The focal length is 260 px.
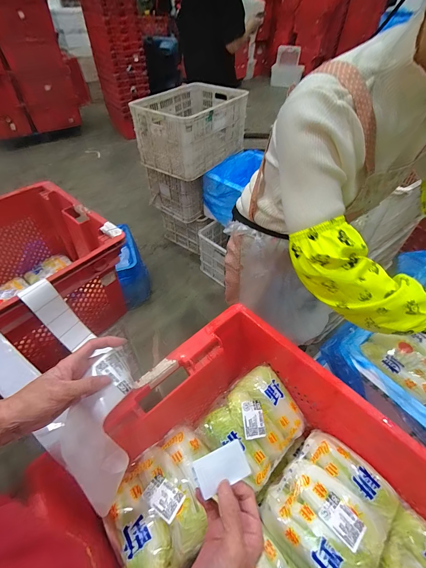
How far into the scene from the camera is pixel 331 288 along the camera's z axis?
17.35 inches

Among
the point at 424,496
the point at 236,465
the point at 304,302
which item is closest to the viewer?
the point at 236,465

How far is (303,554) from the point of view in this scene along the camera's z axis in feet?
1.210

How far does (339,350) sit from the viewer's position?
2.066 feet

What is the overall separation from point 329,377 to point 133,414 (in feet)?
1.059

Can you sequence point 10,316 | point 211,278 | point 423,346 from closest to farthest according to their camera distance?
point 10,316, point 423,346, point 211,278

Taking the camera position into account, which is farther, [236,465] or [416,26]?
[416,26]

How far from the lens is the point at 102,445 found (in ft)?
1.176

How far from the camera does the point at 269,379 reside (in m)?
0.508

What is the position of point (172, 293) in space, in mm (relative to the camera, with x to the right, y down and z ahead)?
(-257, 60, 1653)

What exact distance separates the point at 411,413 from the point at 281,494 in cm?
33.0

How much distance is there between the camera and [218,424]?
451 mm

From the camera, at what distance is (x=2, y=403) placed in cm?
29.3

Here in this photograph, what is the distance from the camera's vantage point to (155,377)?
0.435m

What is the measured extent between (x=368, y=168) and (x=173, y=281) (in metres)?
1.542

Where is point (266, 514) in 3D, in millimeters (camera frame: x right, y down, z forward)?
(83, 355, 406)

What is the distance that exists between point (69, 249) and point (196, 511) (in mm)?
912

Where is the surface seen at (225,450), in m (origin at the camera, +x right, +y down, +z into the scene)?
(0.015, 0.192, 0.303)

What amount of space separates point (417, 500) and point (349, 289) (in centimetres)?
34.1

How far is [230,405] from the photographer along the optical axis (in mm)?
468

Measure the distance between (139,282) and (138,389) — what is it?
1157mm

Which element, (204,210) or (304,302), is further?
(204,210)

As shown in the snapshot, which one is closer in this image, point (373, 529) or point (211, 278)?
point (373, 529)
